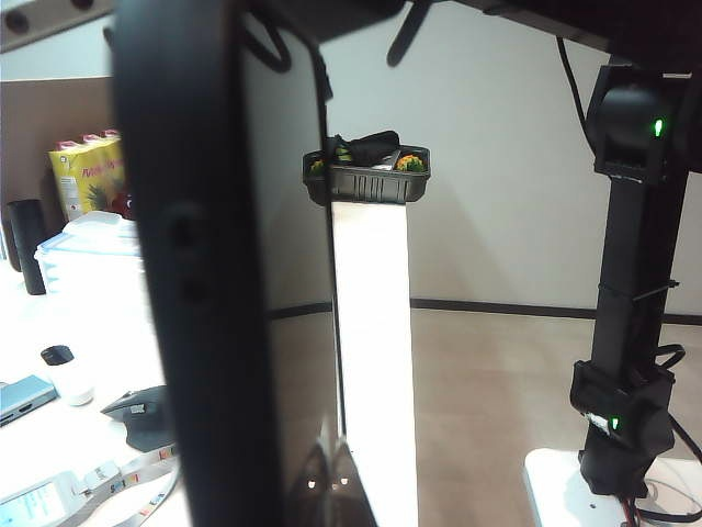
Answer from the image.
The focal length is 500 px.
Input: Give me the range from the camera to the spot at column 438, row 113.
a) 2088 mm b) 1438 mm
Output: a
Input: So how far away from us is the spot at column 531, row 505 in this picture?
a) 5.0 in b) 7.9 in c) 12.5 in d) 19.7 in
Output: d
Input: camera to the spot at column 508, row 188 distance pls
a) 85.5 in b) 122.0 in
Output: a
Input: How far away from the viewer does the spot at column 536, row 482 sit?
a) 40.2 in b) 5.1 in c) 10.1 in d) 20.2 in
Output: d
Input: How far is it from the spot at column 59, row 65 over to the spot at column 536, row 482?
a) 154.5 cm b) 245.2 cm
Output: b
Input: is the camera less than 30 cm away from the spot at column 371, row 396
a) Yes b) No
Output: b
